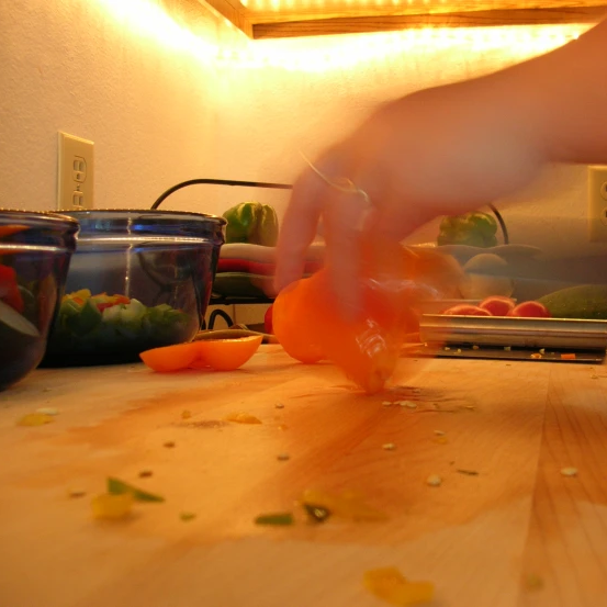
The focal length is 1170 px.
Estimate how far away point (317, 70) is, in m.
2.198
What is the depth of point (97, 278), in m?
1.354
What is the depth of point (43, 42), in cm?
154.6
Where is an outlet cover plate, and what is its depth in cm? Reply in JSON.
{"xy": [75, 173], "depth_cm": 162.4}
